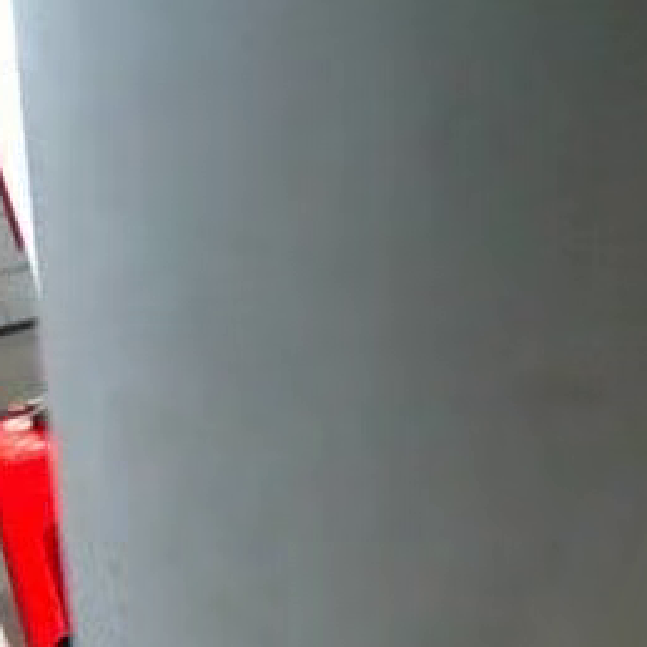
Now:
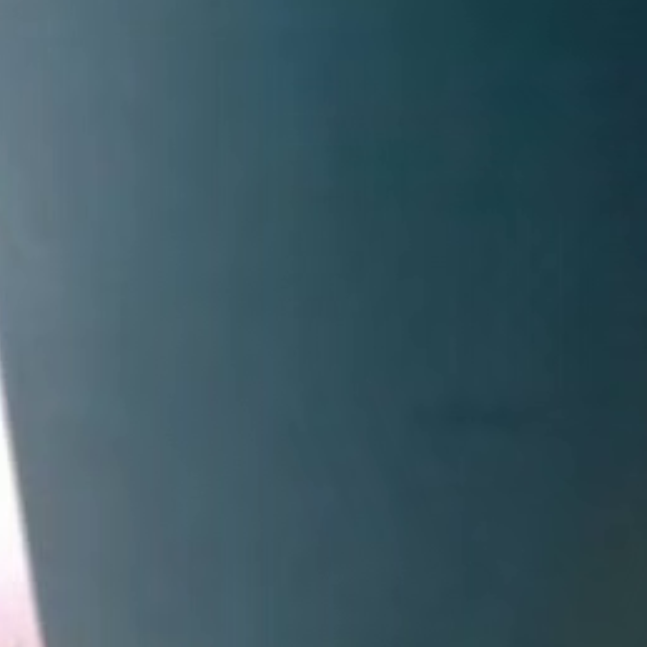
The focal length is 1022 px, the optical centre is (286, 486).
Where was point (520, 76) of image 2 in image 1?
out of view
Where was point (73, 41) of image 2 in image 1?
out of view
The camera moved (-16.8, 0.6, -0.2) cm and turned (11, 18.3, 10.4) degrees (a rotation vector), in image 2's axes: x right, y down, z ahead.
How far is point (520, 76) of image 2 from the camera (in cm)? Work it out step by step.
In image 1: out of view, so can't triangulate
Depth ~ 3.9 cm
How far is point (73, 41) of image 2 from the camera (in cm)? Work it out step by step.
In image 1: out of view, so can't triangulate
Depth ~ 4.3 cm
